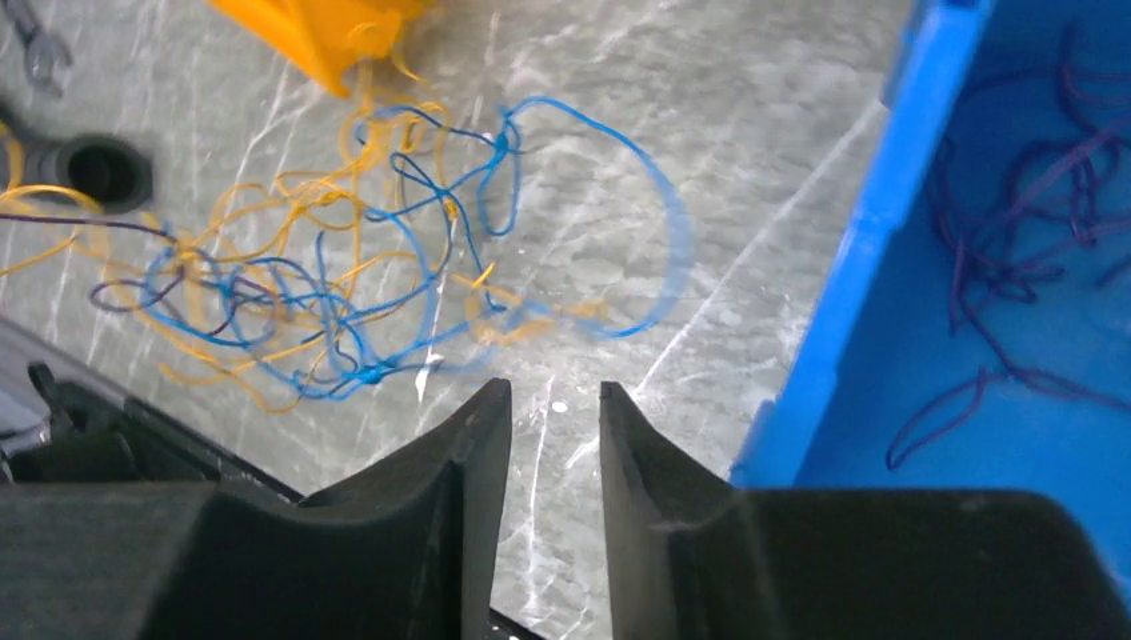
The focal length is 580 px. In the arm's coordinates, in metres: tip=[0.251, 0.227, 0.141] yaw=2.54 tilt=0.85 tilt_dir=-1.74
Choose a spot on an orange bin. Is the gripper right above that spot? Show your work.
Orange bin: at (327, 34)
Where the gripper would land: (687, 327)
Offset right in the image ≈ -0.158 m
Offset up in the image ≈ 0.137 m
Image right, in the arm's axes = (cos(yaw), sin(yaw)) = (cos(2.54), sin(2.54)) = (-0.824, 0.566)
Image up, in the arm's axes = (-sin(yaw), cos(yaw)) = (-0.566, -0.824)
Move = offset right × image right + offset up × image up = -0.158 × (-0.824, 0.566) + 0.137 × (-0.566, -0.824) = (0.053, -0.202) m
Target = tip + move = (0.251, 0.227) + (0.053, -0.202) = (0.304, 0.025) m
Distance to move = √(0.053² + (-0.202)²) = 0.209 m
Lined up (within 0.02 m)? 0.209 ≥ 0.02, so no
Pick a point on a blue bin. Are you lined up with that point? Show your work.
Blue bin: at (1042, 443)
Where the gripper would land: (687, 327)
Offset right in the image ≈ 0.136 m
Offset up in the image ≈ -0.036 m
Image right, in the arm's axes = (cos(yaw), sin(yaw)) = (cos(2.54), sin(2.54)) = (-0.824, 0.566)
Image up, in the arm's axes = (-sin(yaw), cos(yaw)) = (-0.566, -0.824)
Move = offset right × image right + offset up × image up = 0.136 × (-0.824, 0.566) + (-0.036) × (-0.566, -0.824) = (-0.092, 0.107) m
Target = tip + move = (0.251, 0.227) + (-0.092, 0.107) = (0.159, 0.334) m
Distance to move = √((-0.092)² + 0.107²) = 0.141 m
Lined up (within 0.02 m)? 0.141 ≥ 0.02, so no
